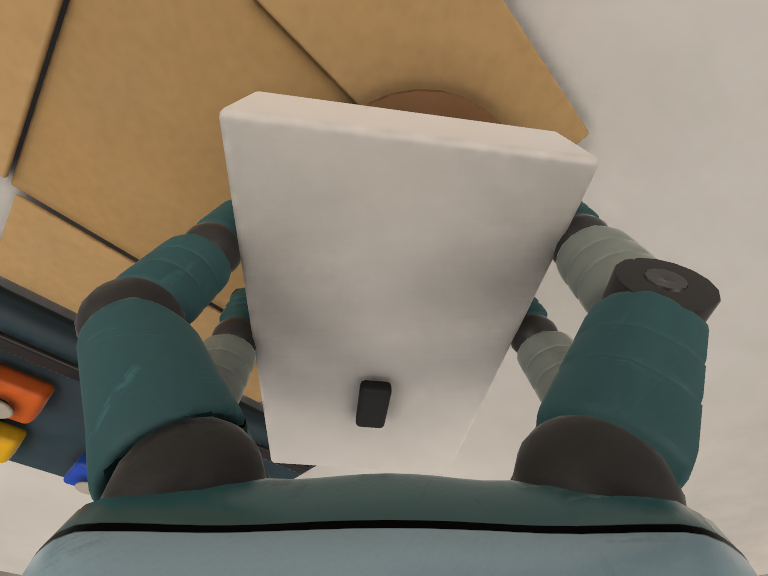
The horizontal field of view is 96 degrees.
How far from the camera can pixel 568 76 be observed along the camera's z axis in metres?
0.140

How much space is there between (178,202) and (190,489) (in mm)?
163

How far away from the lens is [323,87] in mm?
139

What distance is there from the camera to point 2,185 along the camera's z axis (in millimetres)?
168

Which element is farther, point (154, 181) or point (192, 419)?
point (154, 181)

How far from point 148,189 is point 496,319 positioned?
16.7cm

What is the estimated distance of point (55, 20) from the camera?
4.93 inches

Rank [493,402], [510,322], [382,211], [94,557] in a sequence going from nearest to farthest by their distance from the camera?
[94,557], [382,211], [510,322], [493,402]

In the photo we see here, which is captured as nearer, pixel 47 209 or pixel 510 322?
pixel 510 322

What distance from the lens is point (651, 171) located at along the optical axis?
0.163 m

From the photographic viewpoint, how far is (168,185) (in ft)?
0.536

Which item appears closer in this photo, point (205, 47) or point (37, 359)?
point (205, 47)

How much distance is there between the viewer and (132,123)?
0.484 ft

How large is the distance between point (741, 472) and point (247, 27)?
51.8cm

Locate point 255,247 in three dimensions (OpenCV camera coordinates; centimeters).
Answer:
(-3.6, -1.1, 9.7)

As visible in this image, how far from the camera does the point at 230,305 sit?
129 mm

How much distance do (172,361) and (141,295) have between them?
24 millimetres

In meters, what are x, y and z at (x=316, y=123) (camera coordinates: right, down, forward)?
(-0.015, -0.037, 0.078)

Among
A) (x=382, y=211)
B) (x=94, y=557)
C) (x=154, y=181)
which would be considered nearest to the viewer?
(x=94, y=557)

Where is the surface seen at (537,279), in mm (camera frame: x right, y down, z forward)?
(46, -3, 103)

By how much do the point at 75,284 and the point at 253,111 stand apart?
18.8cm

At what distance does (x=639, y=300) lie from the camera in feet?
0.207
